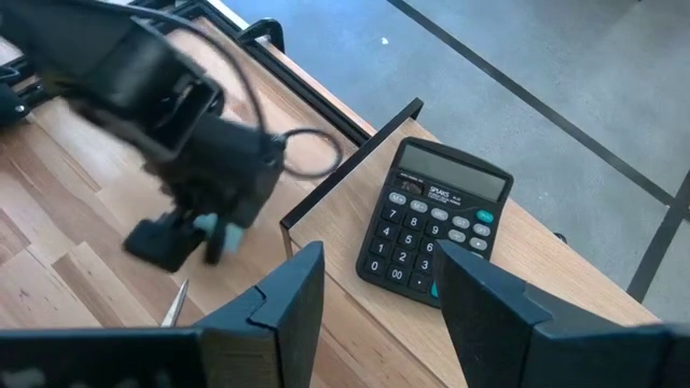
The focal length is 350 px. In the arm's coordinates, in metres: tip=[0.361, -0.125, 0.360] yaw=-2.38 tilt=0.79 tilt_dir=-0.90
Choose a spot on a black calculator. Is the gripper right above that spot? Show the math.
Black calculator: pixel (438, 225)
Spot straight below the gripper: (334, 330)
Offset right in the picture: about 0.090 m
Offset up in the picture: about 0.084 m
Picture right, in the arm's axes = (cos(yaw), sin(yaw)) = (cos(-2.38), sin(-2.38)) = (-0.724, -0.690)
Picture up, in the arm's axes = (-sin(yaw), cos(yaw)) = (0.690, -0.724)
Move = offset right * picture right + offset up * picture up = 0.090 * (-0.724, -0.690) + 0.084 * (0.690, -0.724) = (-0.007, -0.123) m
Target = tip + move = (0.361, -0.125) + (-0.007, -0.123) = (0.354, -0.248) m
Length of the move = sqrt((-0.007)^2 + (-0.123)^2) = 0.123 m
Lined up (within 0.02 m)? 0.123 >= 0.02, so no
